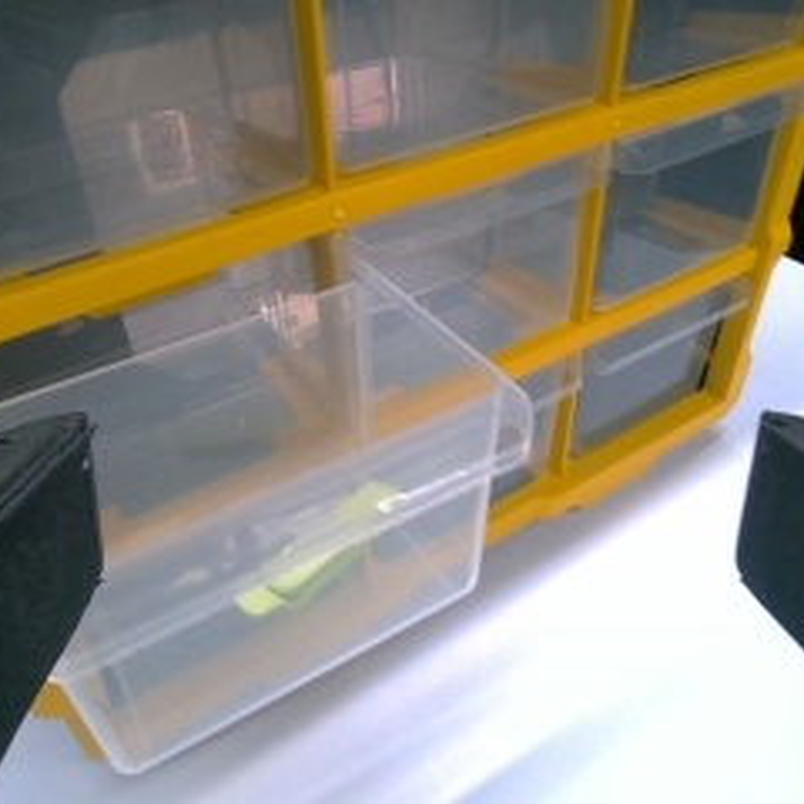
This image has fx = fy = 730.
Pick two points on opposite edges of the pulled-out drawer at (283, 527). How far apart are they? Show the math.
Actual size ≈ 10.0 cm
Edges: (202, 334), (340, 661)
Size in pixels = √((340 − 202)² + (661 − 334)²) = 355 px
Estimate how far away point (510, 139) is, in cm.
24.9
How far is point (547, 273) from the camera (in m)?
0.301
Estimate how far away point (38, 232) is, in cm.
19.0
